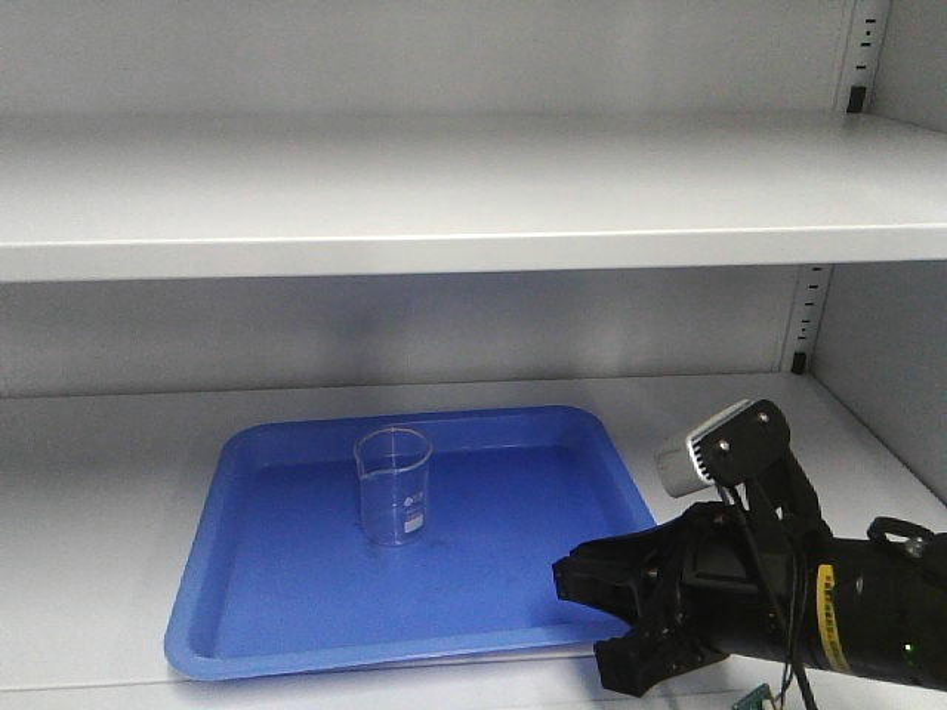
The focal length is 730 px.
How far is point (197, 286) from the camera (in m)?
0.734
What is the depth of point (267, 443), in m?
0.637
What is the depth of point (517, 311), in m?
0.771
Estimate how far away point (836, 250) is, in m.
0.367
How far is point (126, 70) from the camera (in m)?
0.638
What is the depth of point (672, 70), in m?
0.679
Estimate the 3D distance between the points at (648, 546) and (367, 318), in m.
0.436
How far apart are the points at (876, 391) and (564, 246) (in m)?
0.484
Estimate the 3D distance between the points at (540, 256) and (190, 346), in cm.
52.2
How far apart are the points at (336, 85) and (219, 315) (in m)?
0.259
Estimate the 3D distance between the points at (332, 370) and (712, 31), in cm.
49.8
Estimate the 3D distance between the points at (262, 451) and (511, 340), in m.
0.288
